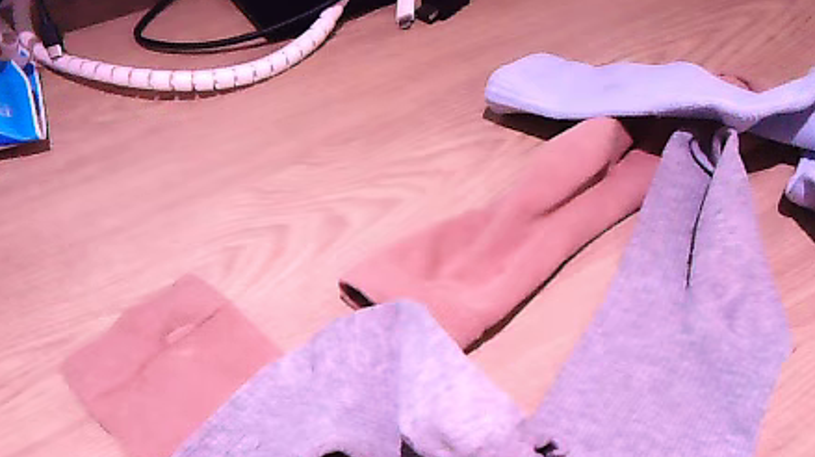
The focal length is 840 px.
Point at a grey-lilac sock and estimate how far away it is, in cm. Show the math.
Location: (645, 426)
Endpoints: (587, 332), (771, 388)
Size in the image = √((771 − 587)² + (388 − 332)²) = 192 px
Physical size ≈ 7.7 cm
Depth = focal length × physical size / size in the image = 840 × 7.7 / 192 = 33.7 cm
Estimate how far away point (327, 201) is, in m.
0.43
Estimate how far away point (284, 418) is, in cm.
31.4
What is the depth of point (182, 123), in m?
0.48
